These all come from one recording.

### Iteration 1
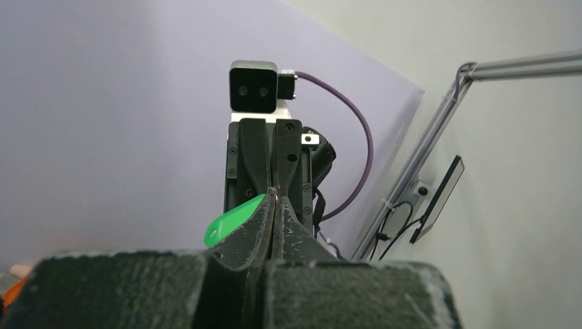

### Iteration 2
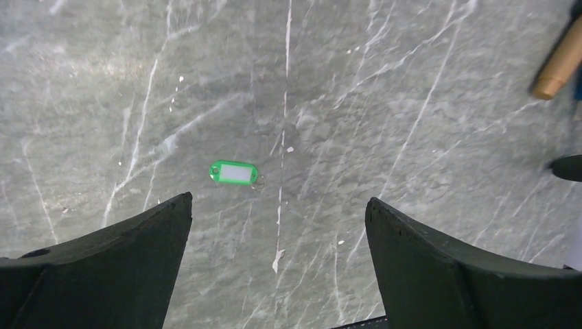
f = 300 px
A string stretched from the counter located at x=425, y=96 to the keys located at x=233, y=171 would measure 252 millimetres.
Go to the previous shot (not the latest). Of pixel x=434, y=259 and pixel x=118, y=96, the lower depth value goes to pixel x=118, y=96.
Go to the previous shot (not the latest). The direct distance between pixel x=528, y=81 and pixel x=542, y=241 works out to 597 millimetres.
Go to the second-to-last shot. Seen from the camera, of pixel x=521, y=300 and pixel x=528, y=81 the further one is pixel x=521, y=300.
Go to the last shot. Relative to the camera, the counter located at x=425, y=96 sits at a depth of 365 millimetres.
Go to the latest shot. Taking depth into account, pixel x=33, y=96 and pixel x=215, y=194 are 171 millimetres apart.
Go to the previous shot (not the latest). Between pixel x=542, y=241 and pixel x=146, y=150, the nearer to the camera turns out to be pixel x=146, y=150.
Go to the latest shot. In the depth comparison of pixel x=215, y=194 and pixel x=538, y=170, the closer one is pixel x=215, y=194.
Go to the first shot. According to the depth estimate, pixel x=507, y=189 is 1014 millimetres from the camera.
